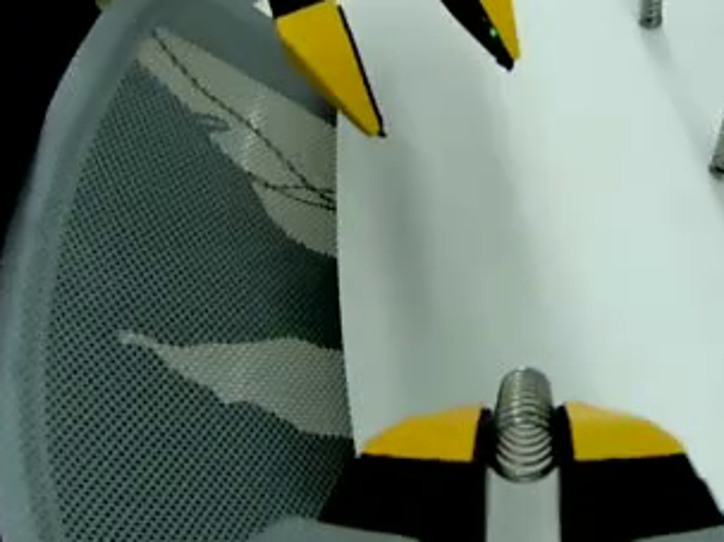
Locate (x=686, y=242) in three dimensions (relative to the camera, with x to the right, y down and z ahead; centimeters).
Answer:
(15.4, -0.9, 20.6)

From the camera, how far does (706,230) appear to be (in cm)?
20.2

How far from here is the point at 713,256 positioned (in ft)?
0.647

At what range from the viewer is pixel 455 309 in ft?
0.825

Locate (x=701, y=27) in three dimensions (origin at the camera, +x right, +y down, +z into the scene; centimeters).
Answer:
(20.5, -14.9, 23.2)

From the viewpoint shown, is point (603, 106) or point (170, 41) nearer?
point (603, 106)

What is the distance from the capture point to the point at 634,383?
20.0 centimetres

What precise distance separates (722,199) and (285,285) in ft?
0.873

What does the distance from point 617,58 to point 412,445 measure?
268 millimetres

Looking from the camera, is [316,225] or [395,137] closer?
[395,137]

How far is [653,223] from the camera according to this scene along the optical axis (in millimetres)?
216

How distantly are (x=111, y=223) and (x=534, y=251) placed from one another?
229 mm

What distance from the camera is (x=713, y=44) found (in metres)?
0.225

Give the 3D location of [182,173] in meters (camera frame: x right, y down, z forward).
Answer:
(-0.113, -0.053, 0.294)

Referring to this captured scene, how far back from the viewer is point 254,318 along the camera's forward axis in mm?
306

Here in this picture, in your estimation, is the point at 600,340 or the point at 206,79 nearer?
the point at 600,340

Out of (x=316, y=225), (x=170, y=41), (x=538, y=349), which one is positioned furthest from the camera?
(x=316, y=225)

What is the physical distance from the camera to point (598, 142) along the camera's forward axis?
0.242 metres

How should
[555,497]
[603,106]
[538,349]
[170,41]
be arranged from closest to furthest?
[555,497] → [538,349] → [603,106] → [170,41]

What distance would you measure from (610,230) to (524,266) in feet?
0.154

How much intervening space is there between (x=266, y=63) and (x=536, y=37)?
188 millimetres

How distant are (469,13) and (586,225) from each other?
12.9 cm

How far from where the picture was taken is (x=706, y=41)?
227mm
